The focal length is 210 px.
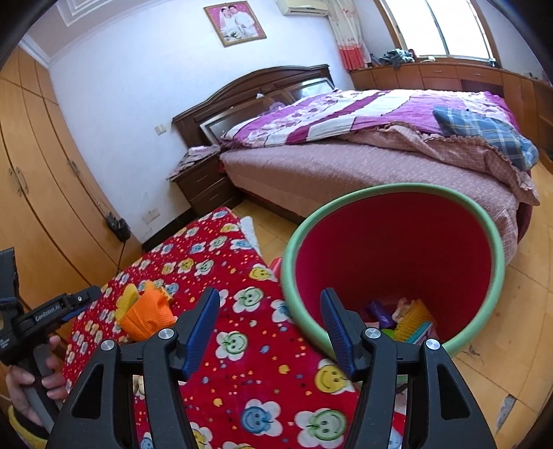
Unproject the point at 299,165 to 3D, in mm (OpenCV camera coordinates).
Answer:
(118, -302, 873)

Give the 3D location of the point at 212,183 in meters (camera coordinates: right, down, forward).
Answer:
(-0.496, -0.445, 1.704)

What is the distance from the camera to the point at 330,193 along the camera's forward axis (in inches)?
30.44

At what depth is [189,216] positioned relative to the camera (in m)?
2.02

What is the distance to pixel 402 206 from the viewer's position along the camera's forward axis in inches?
10.37

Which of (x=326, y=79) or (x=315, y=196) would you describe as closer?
(x=315, y=196)

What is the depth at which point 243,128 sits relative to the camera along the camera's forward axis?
1543mm

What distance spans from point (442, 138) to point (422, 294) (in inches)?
17.26

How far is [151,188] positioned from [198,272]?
1810 mm

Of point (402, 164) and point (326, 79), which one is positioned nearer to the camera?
point (402, 164)

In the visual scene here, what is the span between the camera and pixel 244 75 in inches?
69.64

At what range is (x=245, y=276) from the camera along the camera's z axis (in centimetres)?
26.9

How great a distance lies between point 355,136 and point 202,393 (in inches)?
36.65

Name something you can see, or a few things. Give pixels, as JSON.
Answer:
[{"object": "yellow foam net", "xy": [413, 319]}]

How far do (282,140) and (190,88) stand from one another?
49.50 inches

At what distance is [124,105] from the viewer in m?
1.32

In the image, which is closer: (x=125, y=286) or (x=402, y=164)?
(x=125, y=286)

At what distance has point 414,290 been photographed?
314 mm
